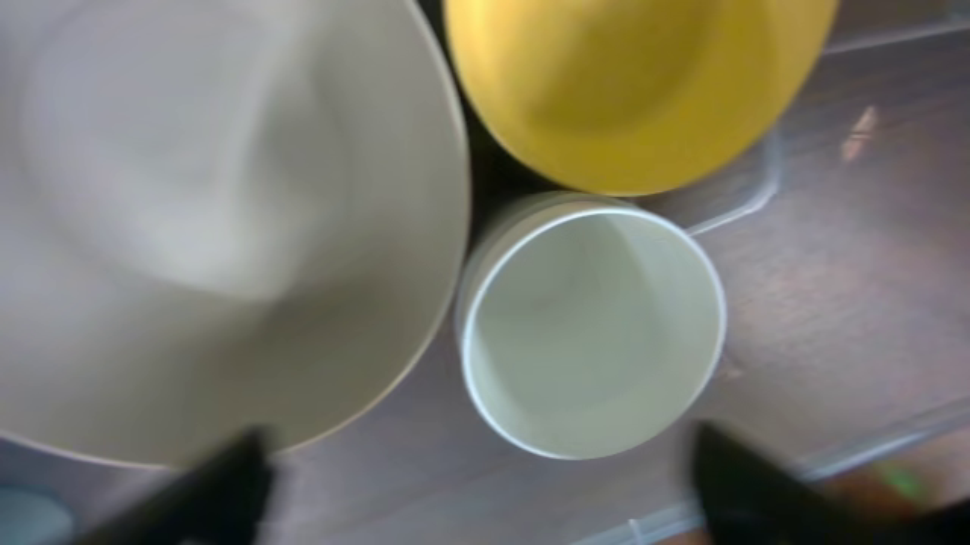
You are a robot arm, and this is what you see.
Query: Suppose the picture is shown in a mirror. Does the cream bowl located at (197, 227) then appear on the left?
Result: No
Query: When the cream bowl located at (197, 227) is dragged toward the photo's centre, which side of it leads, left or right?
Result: Right
